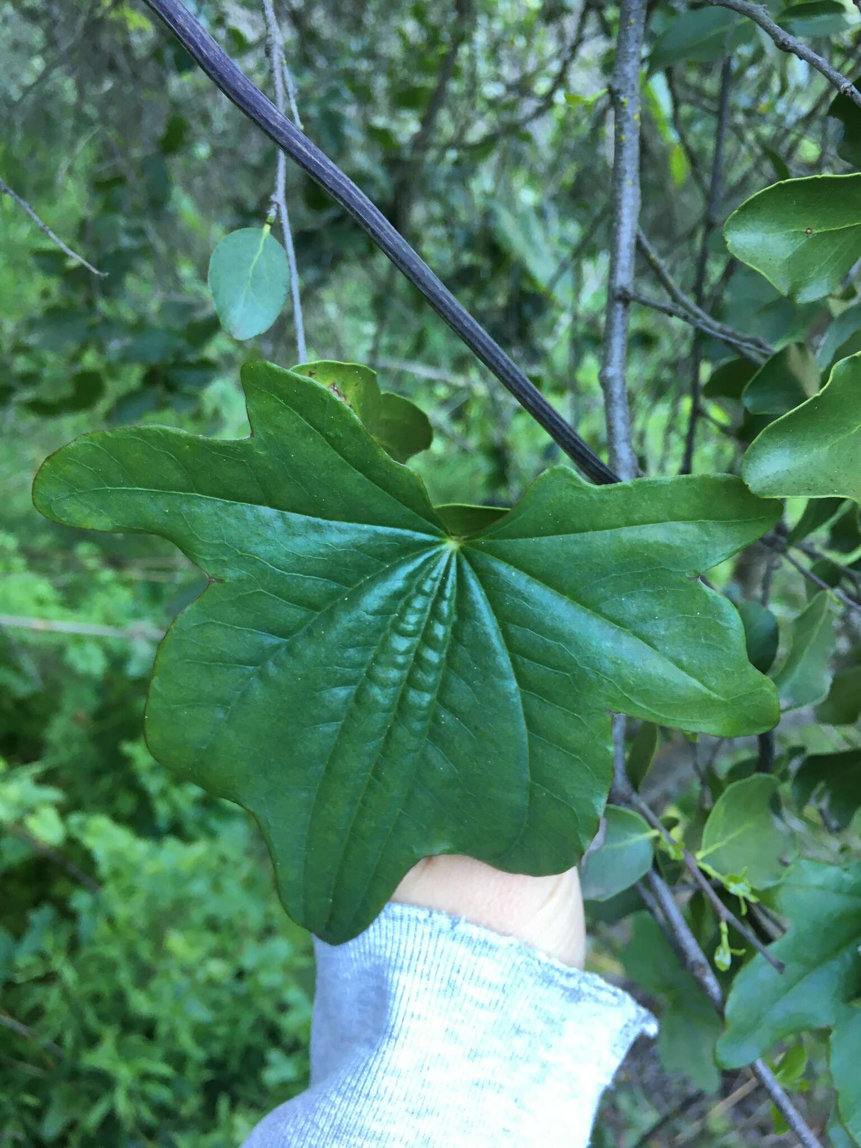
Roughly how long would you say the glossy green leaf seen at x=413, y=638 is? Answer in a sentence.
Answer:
Measured end to end, the glossy green leaf seen at x=413, y=638 is approximately 0.234 m.
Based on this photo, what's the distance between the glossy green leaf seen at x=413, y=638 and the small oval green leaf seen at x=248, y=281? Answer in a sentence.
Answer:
The actual distance between the glossy green leaf seen at x=413, y=638 and the small oval green leaf seen at x=248, y=281 is close to 0.131 m.
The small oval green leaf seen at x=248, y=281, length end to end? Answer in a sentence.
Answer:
The overall length of the small oval green leaf seen at x=248, y=281 works out to 0.037 m.
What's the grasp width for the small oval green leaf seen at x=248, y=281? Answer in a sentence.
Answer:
The small oval green leaf seen at x=248, y=281 is roughly 0.026 m across.
